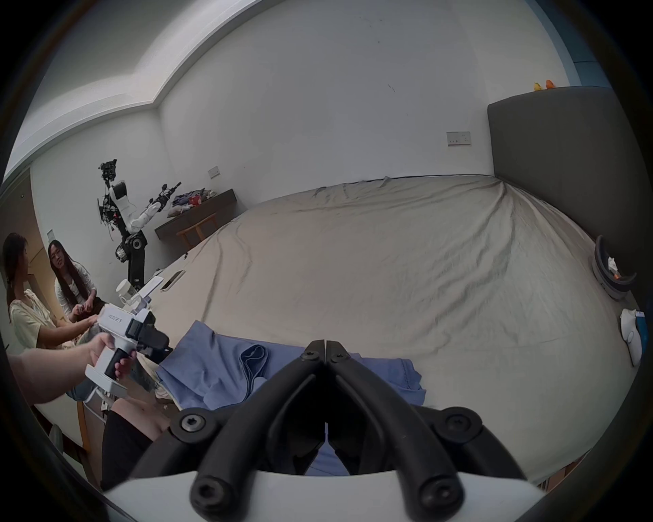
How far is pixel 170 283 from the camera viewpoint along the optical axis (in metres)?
0.689

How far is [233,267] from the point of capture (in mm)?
626

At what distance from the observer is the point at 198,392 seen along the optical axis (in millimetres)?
211

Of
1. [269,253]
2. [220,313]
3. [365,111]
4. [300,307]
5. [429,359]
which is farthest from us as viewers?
[365,111]

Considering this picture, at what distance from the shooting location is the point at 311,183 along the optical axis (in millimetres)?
1458

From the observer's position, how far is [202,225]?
1.456 meters

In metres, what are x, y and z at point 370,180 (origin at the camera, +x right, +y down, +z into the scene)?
(0.315, -0.579, 1.289)

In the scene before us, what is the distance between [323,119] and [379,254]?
121.3 cm

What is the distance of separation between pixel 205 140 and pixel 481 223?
2277 millimetres

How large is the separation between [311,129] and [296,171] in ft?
1.176

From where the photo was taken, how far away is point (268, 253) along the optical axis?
2.126 ft

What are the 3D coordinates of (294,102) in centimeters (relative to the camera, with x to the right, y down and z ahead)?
(-23.8, -118.2, 110.8)

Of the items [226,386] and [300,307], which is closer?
[226,386]

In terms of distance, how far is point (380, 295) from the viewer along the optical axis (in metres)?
0.349

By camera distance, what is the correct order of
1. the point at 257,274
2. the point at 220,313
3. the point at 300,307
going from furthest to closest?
the point at 257,274
the point at 220,313
the point at 300,307

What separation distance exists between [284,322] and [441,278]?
1.045 feet

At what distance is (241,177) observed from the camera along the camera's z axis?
161.8 centimetres

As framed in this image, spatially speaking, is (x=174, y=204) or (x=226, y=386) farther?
(x=174, y=204)

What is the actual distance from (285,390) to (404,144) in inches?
56.06

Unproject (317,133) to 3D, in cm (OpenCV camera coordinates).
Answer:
(-6.7, -94.0, 121.2)

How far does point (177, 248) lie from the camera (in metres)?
1.900

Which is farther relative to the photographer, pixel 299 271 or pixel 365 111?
pixel 365 111

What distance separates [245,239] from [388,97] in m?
1.255
